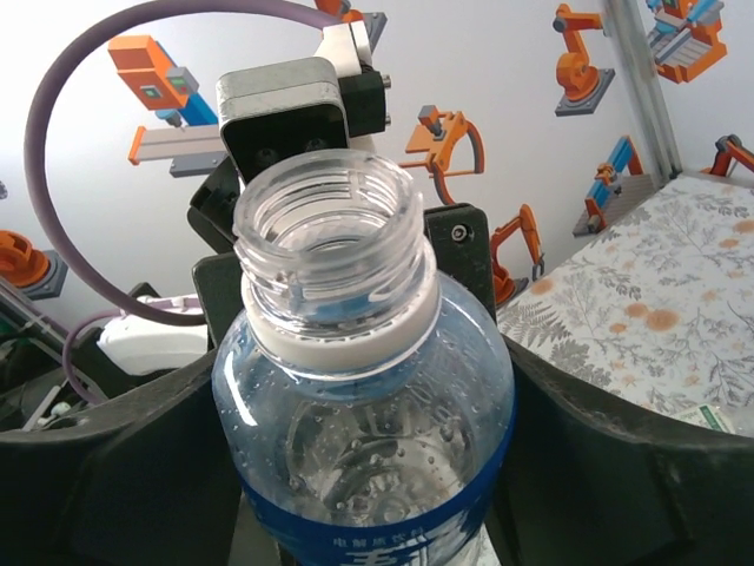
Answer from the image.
Input: how far is the hand from the bottle at [362, 374] at the finger tips
I need it in centimeters. A rough figure will do. Return JSON.
Output: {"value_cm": 7}
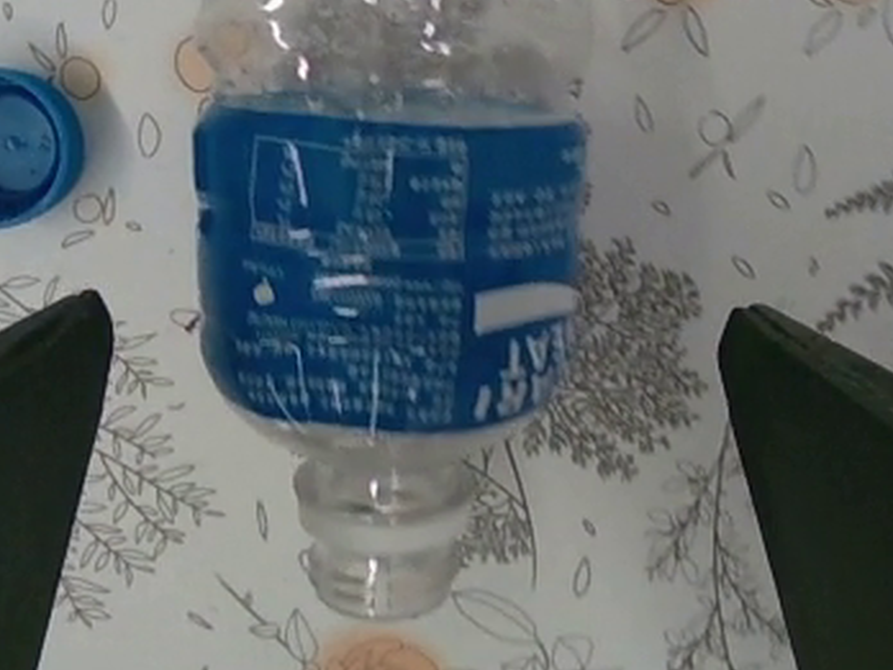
Input: how far is the hand from the bottle at [396, 19] at the finger tips
I need it in centimeters. A rough figure will do. Return JSON.
Output: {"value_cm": 8}
